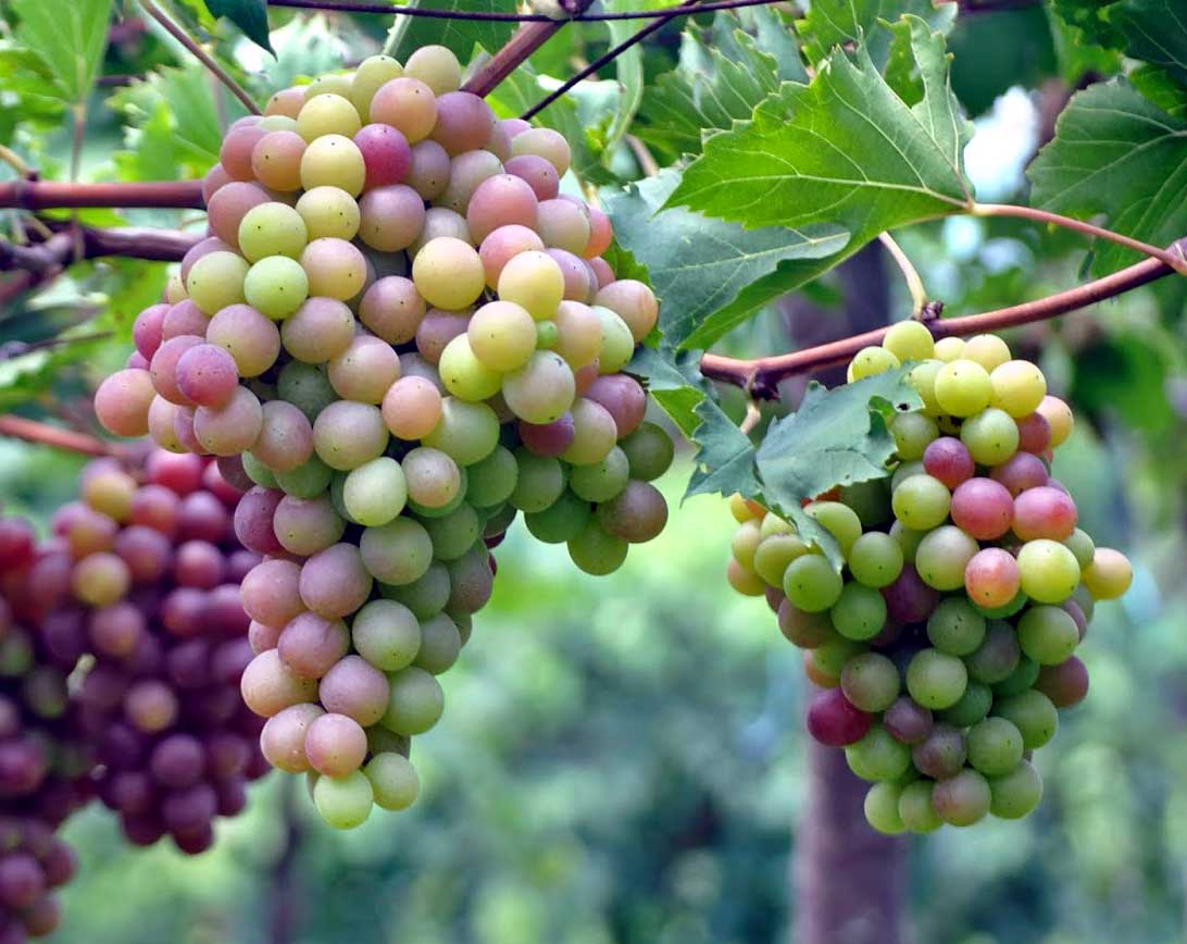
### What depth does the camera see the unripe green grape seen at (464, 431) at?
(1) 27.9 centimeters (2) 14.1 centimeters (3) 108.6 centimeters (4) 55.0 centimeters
4

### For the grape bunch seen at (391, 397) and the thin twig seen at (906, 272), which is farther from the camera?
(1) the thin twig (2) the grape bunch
1

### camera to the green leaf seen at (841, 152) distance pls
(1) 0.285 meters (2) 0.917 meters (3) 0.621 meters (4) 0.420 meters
3

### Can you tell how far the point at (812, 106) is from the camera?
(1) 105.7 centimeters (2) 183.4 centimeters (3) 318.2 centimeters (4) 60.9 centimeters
4

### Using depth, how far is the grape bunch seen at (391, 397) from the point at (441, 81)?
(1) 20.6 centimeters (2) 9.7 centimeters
2

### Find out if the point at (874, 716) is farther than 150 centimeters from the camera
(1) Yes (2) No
2

